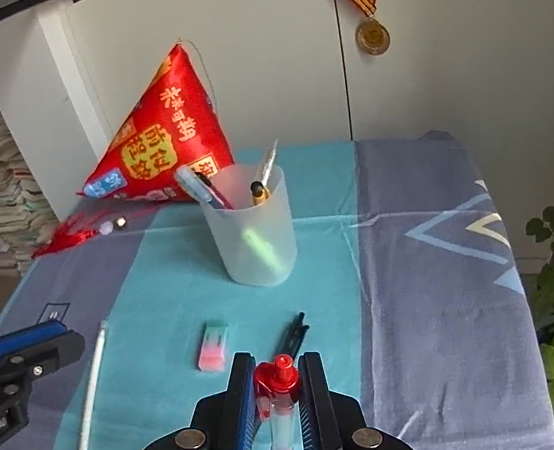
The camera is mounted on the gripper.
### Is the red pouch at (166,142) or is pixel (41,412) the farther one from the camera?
The red pouch at (166,142) is the more distant one.

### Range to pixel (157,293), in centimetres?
It's about 37.9 cm away.

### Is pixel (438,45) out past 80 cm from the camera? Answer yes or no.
no

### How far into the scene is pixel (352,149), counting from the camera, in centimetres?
Its depth is about 52.2 cm.

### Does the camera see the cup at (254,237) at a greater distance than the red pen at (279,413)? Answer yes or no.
yes

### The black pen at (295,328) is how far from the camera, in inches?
About 12.2 in.

